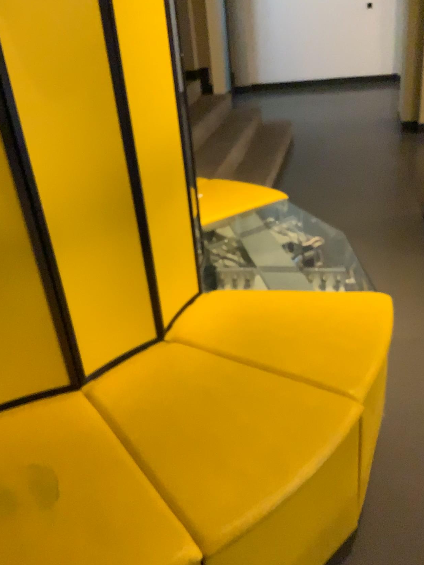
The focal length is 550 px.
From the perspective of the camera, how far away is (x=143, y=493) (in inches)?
42.3

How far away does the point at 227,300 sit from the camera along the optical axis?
171 centimetres

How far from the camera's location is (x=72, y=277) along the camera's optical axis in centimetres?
133

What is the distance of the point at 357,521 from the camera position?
1.54m

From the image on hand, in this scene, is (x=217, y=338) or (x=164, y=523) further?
(x=217, y=338)

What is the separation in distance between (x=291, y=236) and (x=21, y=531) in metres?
1.58

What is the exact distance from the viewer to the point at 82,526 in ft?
3.32

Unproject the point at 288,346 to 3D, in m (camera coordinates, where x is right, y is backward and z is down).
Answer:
(0.20, -1.46, 0.17)

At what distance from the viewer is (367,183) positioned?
406 cm

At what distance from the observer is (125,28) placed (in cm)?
128

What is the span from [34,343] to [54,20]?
0.72 meters

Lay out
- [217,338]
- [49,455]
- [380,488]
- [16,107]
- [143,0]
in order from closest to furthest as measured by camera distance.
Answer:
[16,107], [49,455], [143,0], [217,338], [380,488]

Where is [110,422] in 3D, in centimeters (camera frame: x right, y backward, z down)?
(-23, -126, 32)

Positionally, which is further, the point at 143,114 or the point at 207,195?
the point at 207,195

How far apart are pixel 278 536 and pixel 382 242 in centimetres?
233

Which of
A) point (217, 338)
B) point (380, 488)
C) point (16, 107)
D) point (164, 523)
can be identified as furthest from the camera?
point (380, 488)

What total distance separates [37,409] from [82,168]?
59 cm

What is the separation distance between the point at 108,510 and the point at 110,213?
0.68 meters

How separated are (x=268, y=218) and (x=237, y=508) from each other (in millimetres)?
1594

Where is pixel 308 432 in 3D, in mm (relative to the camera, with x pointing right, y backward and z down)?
(209, -1180, 322)

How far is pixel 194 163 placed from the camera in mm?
3811

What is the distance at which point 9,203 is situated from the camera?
116 centimetres
